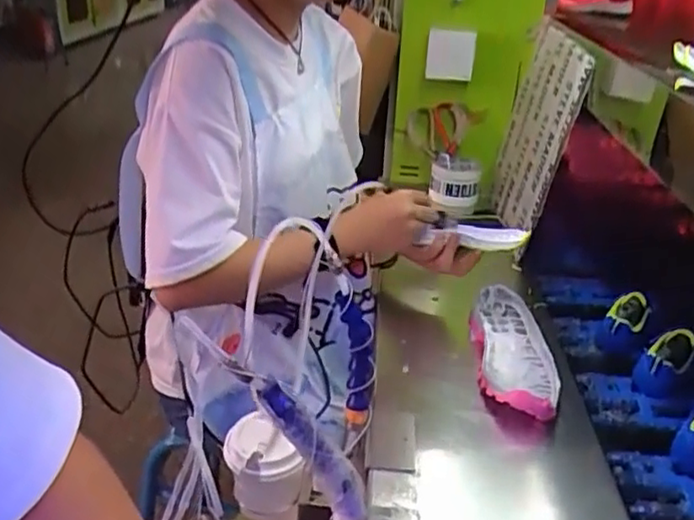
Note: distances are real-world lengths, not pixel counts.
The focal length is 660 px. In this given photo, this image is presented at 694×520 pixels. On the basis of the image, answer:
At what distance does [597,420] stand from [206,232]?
53.1cm

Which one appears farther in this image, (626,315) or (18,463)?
(626,315)

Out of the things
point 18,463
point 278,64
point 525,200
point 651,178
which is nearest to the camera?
point 18,463

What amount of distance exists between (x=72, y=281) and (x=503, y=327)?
2.789 ft

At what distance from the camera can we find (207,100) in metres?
0.726

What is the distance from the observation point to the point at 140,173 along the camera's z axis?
855mm

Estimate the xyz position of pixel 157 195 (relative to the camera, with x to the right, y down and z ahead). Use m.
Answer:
(-0.218, -0.074, 0.759)

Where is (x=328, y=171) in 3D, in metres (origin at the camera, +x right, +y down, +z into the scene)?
(-0.026, -0.127, 0.941)

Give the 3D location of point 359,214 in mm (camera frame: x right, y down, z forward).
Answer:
(18, -67, 979)

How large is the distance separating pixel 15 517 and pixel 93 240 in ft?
3.230

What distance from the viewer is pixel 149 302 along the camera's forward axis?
0.963 m

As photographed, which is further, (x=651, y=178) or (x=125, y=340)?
(x=651, y=178)

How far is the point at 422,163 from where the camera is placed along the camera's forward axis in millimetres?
1487

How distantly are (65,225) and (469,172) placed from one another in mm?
808

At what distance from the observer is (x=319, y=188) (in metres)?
0.955

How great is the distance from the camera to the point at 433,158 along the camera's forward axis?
144.9 cm

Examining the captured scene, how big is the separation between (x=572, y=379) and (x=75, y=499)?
0.692 metres

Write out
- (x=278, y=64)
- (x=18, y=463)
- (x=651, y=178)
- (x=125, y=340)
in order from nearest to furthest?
(x=18, y=463), (x=278, y=64), (x=125, y=340), (x=651, y=178)

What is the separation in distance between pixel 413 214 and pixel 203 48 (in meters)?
0.332

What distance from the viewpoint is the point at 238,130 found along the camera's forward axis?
77.8 centimetres

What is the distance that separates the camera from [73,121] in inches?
51.26

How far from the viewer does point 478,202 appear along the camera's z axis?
1.427 meters

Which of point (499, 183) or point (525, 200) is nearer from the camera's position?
point (525, 200)
